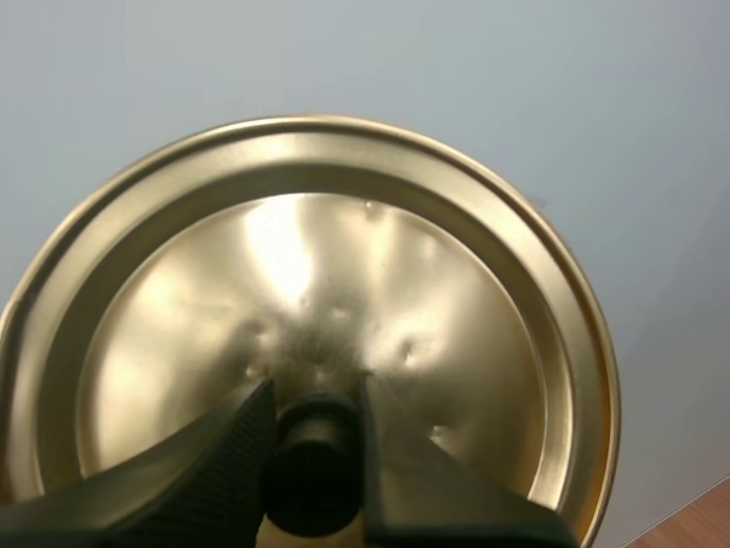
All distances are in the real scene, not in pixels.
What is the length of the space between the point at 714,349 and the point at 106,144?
560 mm

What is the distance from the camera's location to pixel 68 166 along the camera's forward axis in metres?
0.282

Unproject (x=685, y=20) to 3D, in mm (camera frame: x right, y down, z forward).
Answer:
(228, -181, 333)

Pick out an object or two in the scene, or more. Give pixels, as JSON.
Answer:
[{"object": "lid", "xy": [300, 307]}]

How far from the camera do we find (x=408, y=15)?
0.966 feet

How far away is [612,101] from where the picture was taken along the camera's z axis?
1.114 ft

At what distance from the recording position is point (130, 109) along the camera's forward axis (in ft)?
0.917

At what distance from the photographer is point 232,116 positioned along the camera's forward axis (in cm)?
29.3

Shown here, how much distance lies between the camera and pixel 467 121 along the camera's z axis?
0.322 metres

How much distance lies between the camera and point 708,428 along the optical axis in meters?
0.515

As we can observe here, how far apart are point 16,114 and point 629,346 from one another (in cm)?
49.6

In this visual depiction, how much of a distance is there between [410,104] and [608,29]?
0.149 m

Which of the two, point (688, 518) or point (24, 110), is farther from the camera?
point (688, 518)

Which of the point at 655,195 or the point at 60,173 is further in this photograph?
the point at 655,195

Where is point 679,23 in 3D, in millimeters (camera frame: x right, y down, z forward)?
(223, -178, 333)

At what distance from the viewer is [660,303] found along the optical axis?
1.377 ft

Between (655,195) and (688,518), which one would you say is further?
(688,518)

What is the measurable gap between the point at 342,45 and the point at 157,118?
0.397 ft
